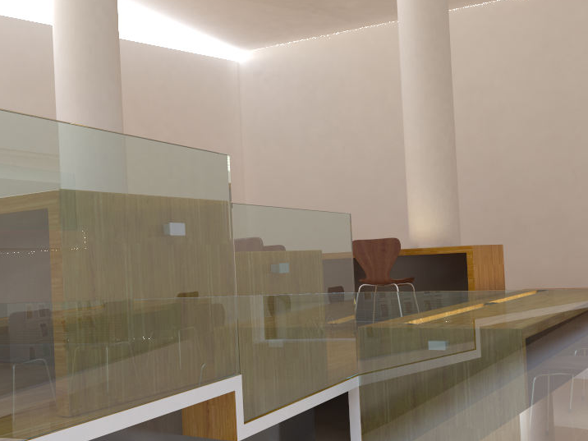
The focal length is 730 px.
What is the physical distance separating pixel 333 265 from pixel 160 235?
1.28 metres

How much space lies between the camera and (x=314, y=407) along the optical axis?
464 centimetres

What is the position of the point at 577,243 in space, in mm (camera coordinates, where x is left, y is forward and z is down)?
(-2742, 7216, 227)

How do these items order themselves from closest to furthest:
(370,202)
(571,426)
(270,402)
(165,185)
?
(165,185) < (270,402) < (571,426) < (370,202)

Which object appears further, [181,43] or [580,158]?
[181,43]

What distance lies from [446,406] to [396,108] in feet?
17.9

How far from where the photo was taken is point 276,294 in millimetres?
2786

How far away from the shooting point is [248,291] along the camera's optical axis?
8.53ft

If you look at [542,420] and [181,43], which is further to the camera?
[181,43]

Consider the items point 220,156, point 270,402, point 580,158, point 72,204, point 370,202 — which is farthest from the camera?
point 370,202

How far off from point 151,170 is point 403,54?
15.1 ft

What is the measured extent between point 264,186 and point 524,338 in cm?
629

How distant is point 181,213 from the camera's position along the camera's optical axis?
2.26 meters

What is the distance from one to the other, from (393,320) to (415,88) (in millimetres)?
3338

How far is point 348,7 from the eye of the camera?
7785 mm

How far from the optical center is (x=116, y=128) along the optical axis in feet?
15.3

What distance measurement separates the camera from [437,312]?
3228mm

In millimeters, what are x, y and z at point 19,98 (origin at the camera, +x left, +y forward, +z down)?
(2417, 6336, -1078)

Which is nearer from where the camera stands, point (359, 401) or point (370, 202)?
point (359, 401)

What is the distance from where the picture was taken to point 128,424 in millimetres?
1954

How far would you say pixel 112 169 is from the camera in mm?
1982

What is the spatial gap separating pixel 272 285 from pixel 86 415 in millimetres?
1074

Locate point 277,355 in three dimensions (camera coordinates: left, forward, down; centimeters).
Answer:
(6, 276, 51)
